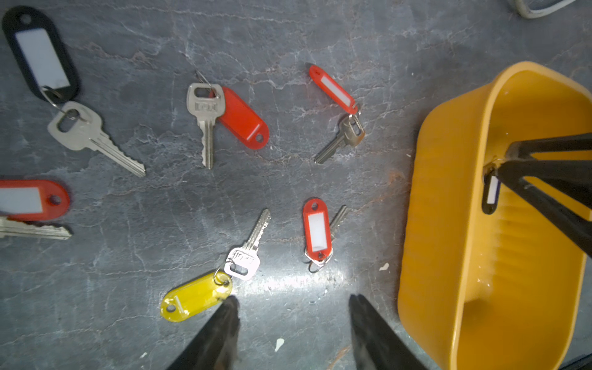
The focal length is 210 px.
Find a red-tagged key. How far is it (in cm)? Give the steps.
Position in the image: (319, 76)
Endpoints: (310, 67), (357, 112)
Apparent span = sqrt((357 - 310)**2 + (112 - 67)**2) = 65 px
True span ~ 4.9 cm
Depth = focal length * true span / apparent span = 210 * 4.9 / 65 = 15.8 cm
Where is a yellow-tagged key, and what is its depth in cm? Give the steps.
Position in the image: (200, 294)
Endpoints: (189, 282), (202, 310)
Apparent span = sqrt((202 - 189)**2 + (310 - 282)**2) = 31 px
True span ~ 2.2 cm
Depth = focal length * true span / apparent span = 210 * 2.2 / 31 = 14.9 cm
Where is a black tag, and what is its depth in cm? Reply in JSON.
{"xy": [54, 59], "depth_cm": 11.7}
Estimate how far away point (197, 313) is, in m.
0.150
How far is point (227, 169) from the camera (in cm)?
15.1
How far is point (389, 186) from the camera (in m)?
0.197
